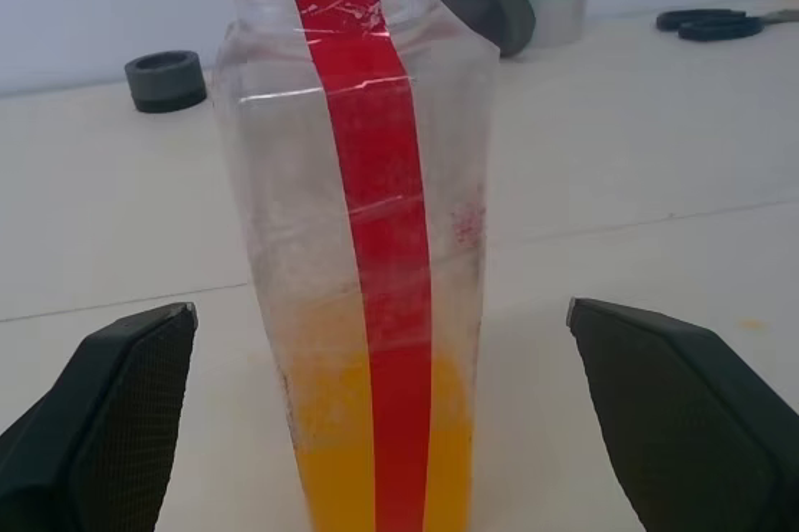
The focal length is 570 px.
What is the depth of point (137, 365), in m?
0.074
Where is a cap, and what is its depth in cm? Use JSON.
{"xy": [164, 79], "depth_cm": 46.1}
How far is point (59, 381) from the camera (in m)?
0.069
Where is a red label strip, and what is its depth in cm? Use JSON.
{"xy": [357, 61], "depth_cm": 8.8}
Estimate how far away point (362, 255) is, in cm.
9.9
